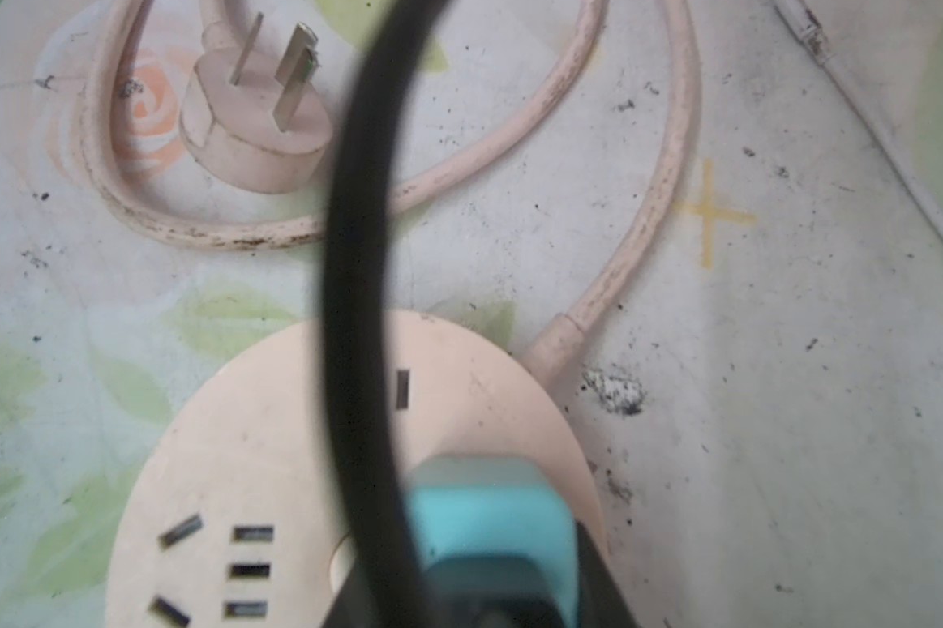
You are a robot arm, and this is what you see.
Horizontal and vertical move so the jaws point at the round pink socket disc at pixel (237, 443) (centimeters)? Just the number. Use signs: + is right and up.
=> -4.9, 0.1
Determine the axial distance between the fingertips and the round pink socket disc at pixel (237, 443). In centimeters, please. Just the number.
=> 2.3
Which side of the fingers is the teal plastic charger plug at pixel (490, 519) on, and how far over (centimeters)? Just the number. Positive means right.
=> 0.3
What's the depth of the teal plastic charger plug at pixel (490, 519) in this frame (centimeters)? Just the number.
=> 7.6
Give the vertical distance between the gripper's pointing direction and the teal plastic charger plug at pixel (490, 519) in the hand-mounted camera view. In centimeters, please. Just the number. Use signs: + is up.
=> 2.1
